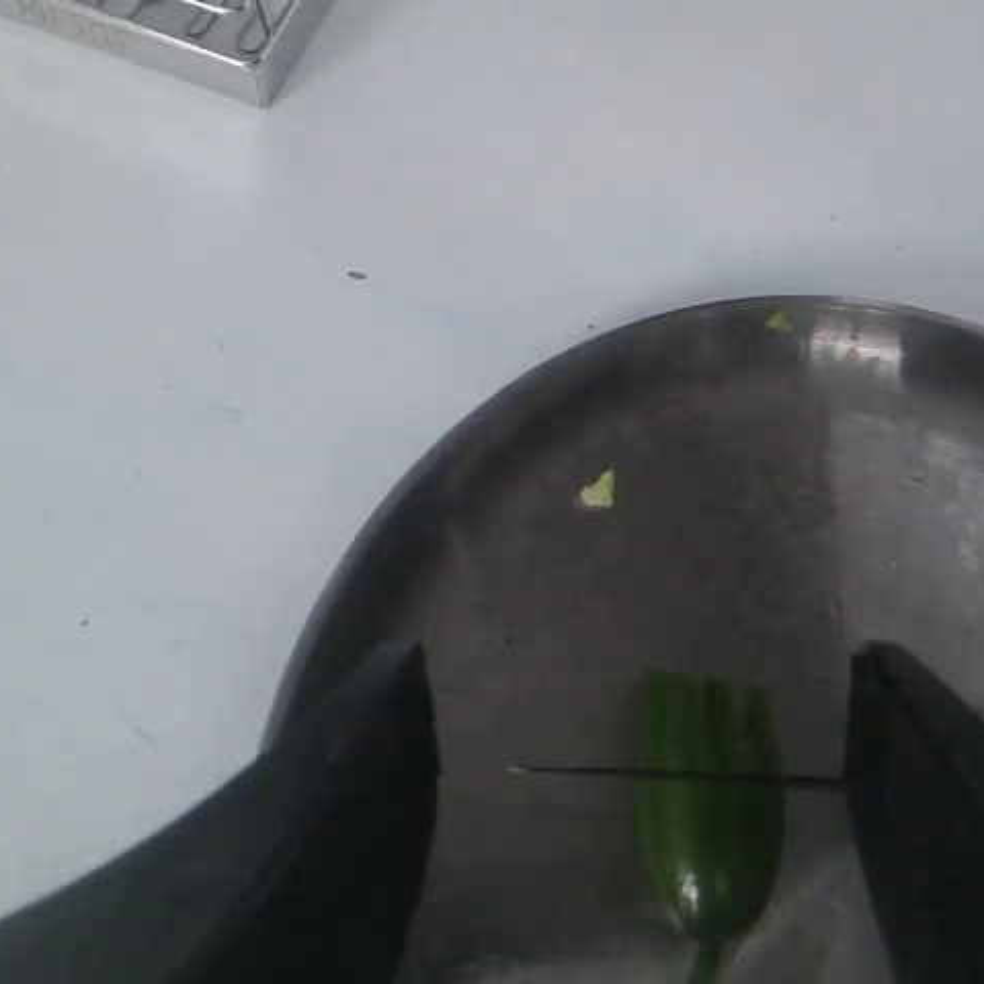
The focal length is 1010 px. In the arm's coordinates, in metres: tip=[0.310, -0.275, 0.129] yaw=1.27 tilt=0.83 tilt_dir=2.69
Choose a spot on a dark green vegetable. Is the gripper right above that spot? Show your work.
Dark green vegetable: at (710, 810)
Spot straight below the gripper: (552, 822)
Error right in the image ≈ 0.029 m
Error up in the image ≈ 0.001 m
Image right, in the arm's axes = (cos(yaw), sin(yaw)) = (cos(1.27), sin(1.27)) = (0.296, 0.955)
Image up, in the arm's axes = (-sin(yaw), cos(yaw)) = (-0.955, 0.296)
Move = error right × image right + error up × image up = 0.029 × (0.296, 0.955) + 0.001 × (-0.955, 0.296) = (0.008, 0.028) m
New position = tip + move = (0.310, -0.275) + (0.008, 0.028) = (0.318, -0.247) m
Length of the move = √(0.008² + 0.028²) = 0.029 m
Lined up (within 0.02 m)? 0.029 ≥ 0.02, so no
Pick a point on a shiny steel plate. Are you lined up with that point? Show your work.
Shiny steel plate: at (982, 472)
Spot straight below the gripper: (552, 822)
Error right in the image ≈ 0.110 m
Error up in the image ≈ 0.090 m
Image right, in the arm's axes = (cos(yaw), sin(yaw)) = (cos(1.27), sin(1.27)) = (0.296, 0.955)
Image up, in the arm's axes = (-sin(yaw), cos(yaw)) = (-0.955, 0.296)
Move = error right × image right + error up × image up = 0.110 × (0.296, 0.955) + 0.090 × (-0.955, 0.296) = (-0.053, 0.132) m
New position = tip + move = (0.310, -0.275) + (-0.053, 0.132) = (0.257, -0.143) m
Length of the move = √((-0.053)² + 0.132²) = 0.142 m
Lined up (within 0.02 m)? 0.142 ≥ 0.02, so no
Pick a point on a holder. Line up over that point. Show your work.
Holder: at (183, 31)
Spot straight below the gripper: (552, 822)
Error right in the image ≈ -0.111 m
Error up in the image ≈ 0.202 m
Image right, in the arm's axes = (cos(yaw), sin(yaw)) = (cos(1.27), sin(1.27)) = (0.296, 0.955)
Image up, in the arm's axes = (-sin(yaw), cos(yaw)) = (-0.955, 0.296)
Move = error right × image right + error up × image up = -0.111 × (0.296, 0.955) + 0.202 × (-0.955, 0.296) = (-0.226, -0.046) m
New position = tip + move = (0.310, -0.275) + (-0.226, -0.046) = (0.084, -0.321) m
Length of the move = √((-0.226)² + (-0.046)²) = 0.231 m
Lined up before moving (within 0.02 m)? 0.231 ≥ 0.02, so no
